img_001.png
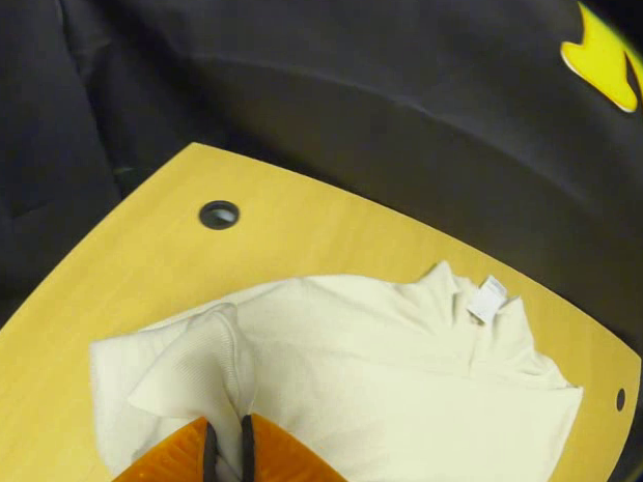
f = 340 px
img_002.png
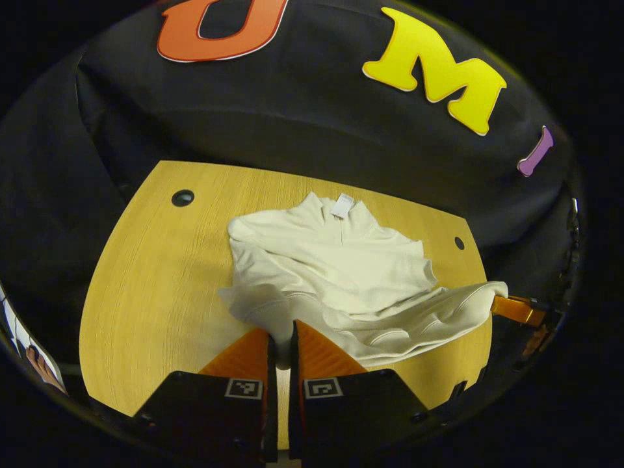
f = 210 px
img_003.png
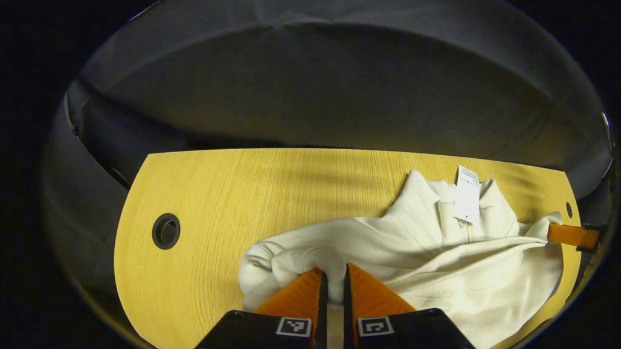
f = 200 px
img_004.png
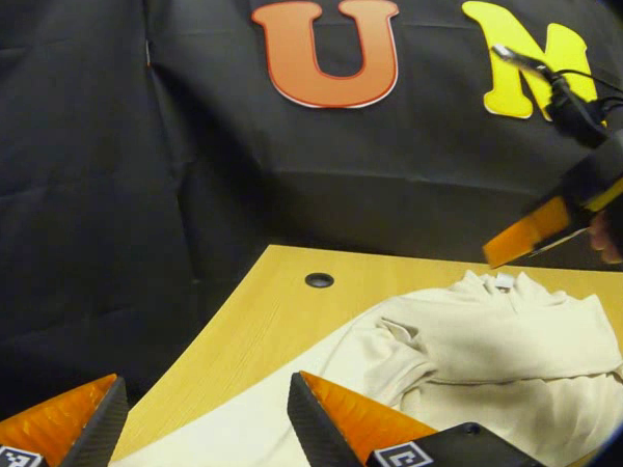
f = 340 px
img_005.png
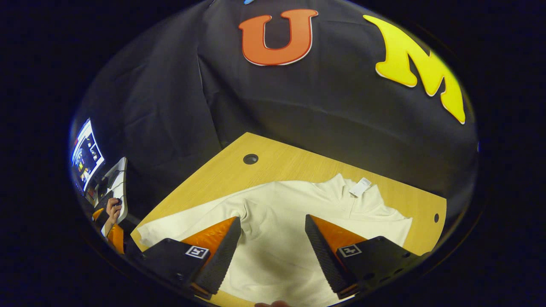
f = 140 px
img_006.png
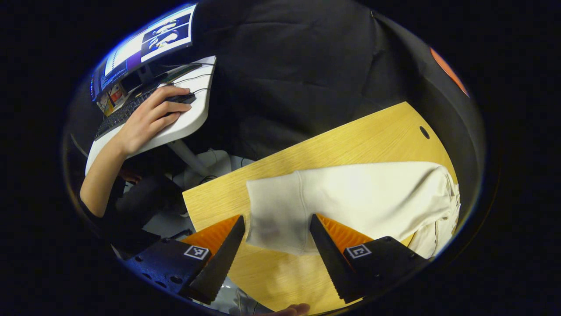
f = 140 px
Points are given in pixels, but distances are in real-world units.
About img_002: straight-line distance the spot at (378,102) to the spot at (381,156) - 13 centimeters
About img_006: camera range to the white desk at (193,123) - 20 centimeters
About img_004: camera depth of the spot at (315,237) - 75 centimeters
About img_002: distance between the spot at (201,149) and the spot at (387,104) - 38 centimeters
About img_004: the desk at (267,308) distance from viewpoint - 50 centimeters
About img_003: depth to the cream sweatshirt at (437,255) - 15 centimeters
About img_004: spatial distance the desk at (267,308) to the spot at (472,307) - 33 centimeters
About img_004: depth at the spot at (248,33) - 60 centimeters
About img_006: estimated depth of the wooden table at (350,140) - 20 centimeters
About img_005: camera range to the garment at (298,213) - 31 centimeters
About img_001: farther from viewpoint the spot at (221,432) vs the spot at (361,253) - the spot at (361,253)
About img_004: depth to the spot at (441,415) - 28 centimeters
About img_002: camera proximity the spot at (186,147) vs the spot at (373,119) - the spot at (373,119)
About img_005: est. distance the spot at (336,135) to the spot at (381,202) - 28 centimeters
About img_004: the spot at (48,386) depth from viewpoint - 59 centimeters
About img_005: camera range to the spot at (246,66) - 40 centimeters
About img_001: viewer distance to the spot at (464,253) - 46 centimeters
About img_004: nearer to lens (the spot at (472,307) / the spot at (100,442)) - the spot at (100,442)
